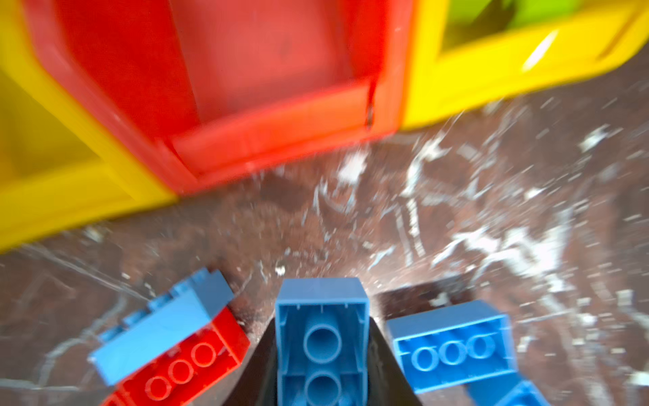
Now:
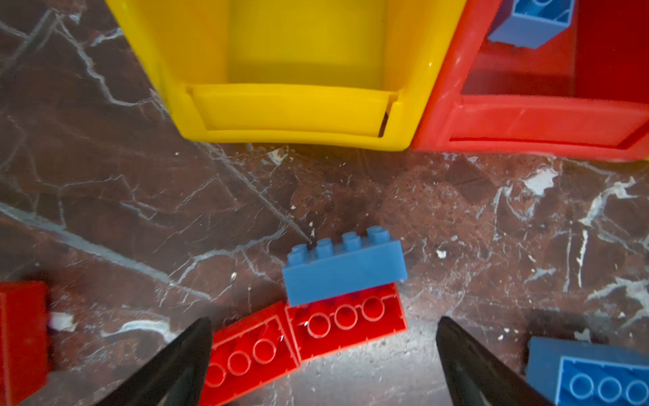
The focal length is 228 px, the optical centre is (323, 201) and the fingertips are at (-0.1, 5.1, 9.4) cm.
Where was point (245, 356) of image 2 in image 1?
out of view
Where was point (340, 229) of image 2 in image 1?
[176, 280]
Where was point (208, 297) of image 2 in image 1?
[74, 388]
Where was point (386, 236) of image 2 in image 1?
[185, 286]
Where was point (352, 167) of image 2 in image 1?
[168, 218]
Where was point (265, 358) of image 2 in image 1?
out of view
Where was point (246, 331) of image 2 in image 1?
out of view
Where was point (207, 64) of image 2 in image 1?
out of view
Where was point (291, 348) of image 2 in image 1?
out of view
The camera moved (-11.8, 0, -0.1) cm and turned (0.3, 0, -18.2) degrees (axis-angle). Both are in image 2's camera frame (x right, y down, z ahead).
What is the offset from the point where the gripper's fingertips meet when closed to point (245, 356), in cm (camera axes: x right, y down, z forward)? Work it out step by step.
Match in image 1: out of view, so can't triangulate
Depth ≈ 13.0 cm
Right of the camera ≈ -4.5 cm
Down from the camera ≈ 8.2 cm
Offset = (right, down, depth) − fingertips = (-4.5, 8.2, 13.0) − (-0.1, 5.1, 9.4) = (-4.4, 3.1, 3.6) cm
Would closing now pinch that exact spot? no
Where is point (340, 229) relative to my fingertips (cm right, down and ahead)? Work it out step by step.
Match in image 1: (176, 280)
Lens distortion: small
With the camera's turn undone = (176, 280) rotated by (-0.3, 0, 18.2) degrees = (158, 231)
Parallax in x = 158 − 340 = -182 px
Pixels from centre = 158 − 323 = -165 px
Depth = (focal length × move right − pixels from centre × move ahead) ÷ parallax = (228 × (-11.8) − (-165) × (-0.1)) ÷ (-182) = (-2690.4 − 16.5) ÷ (-182) = -2706.9 ÷ (-182) = 14.9 cm
Right of the camera = (x − centre x) × depth ÷ focal length = (340 − 323) × 14.9 ÷ 228 = 1.1 cm
Down from the camera = (y − centre y) × depth ÷ focal length = (229 − 201) × 14.9 ÷ 228 = 1.8 cm
Offset = (right, down, depth) − fingertips = (1.1, 1.8, 14.9) − (-0.1, 5.1, 9.4) = (1.2, -3.3, 5.5) cm
Would closing now pinch that exact spot? no
